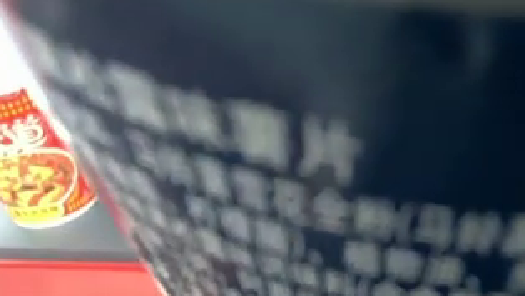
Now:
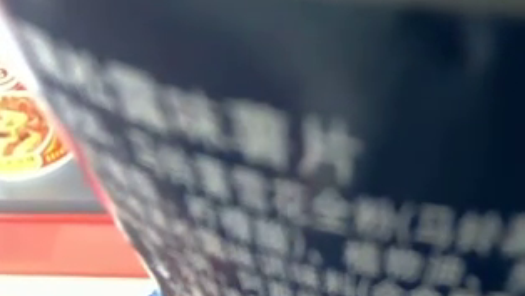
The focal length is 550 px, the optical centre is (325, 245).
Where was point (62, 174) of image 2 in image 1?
[83, 224]
